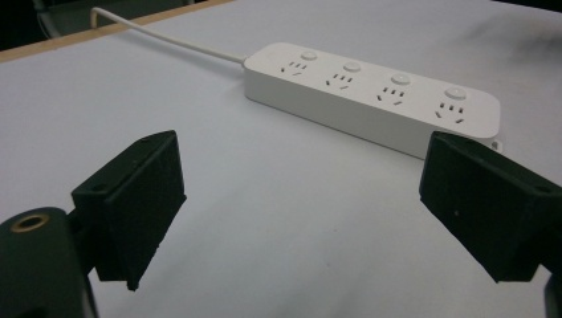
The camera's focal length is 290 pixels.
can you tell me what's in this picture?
a white power strip with four outlets and a cord lies on a pale table, with two dark gripper fingers in the foreground.
I'm trying to figure out if the power strip at <371, 100> or the spot at pixel <354, 72> is closer to the camera. Which? Format: JSON
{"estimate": "power strip at <371, 100>"}
I want to know how far the spot at pixel <431, 52> is from the camera. Measure in metres. Format: JSON
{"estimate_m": 0.351}
Calculate the distance from the spot at pixel <354, 72> to the power strip at <371, 100>. Measure in metres. Format: JSON
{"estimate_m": 0.045}
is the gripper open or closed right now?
it's open
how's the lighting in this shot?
it's a bit dim and muted, but things are still easy to make out.
Judging from the image, how far is the spot at pixel <188, 28> from the spot at pixel <420, 89>, in metres? Format: JSON
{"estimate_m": 0.326}
